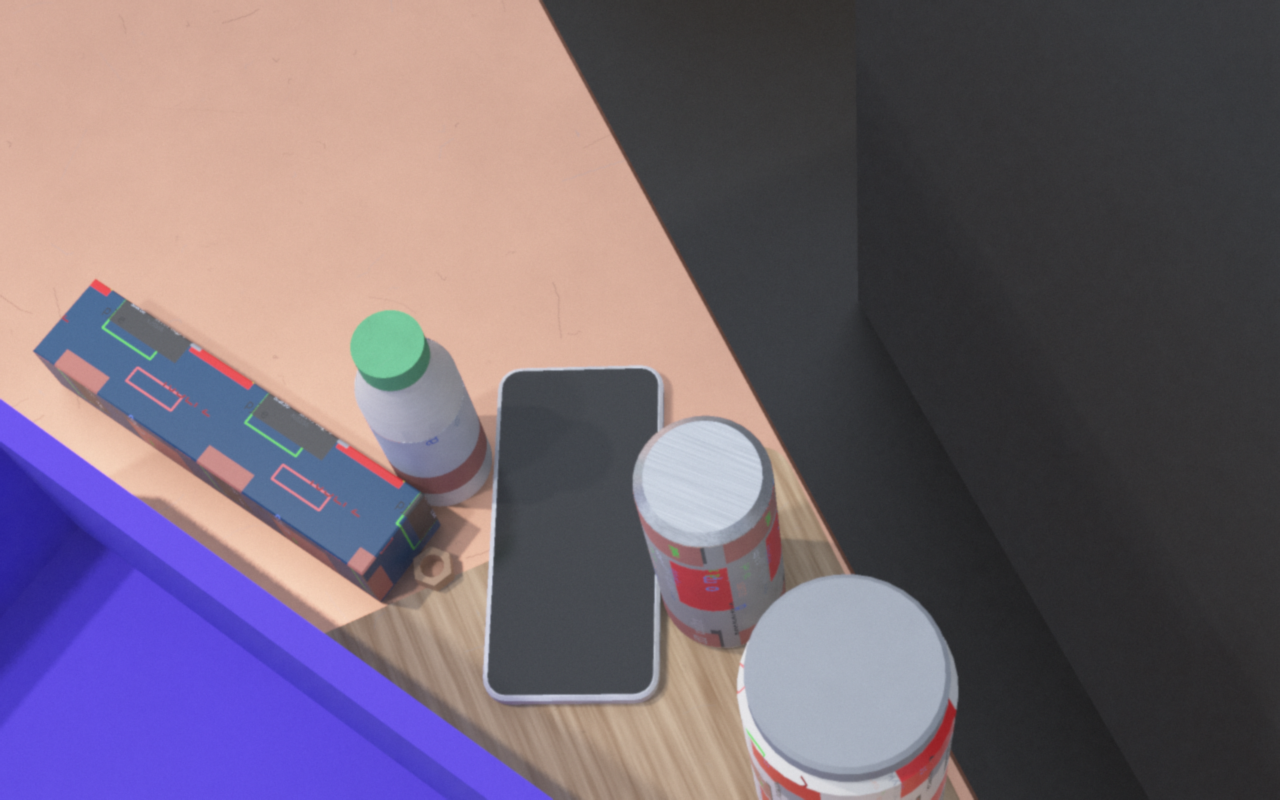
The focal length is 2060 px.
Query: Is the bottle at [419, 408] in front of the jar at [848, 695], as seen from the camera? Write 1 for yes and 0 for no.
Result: 0
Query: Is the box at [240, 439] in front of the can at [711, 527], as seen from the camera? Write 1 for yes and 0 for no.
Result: 0
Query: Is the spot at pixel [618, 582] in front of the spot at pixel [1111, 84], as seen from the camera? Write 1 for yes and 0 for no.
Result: 1
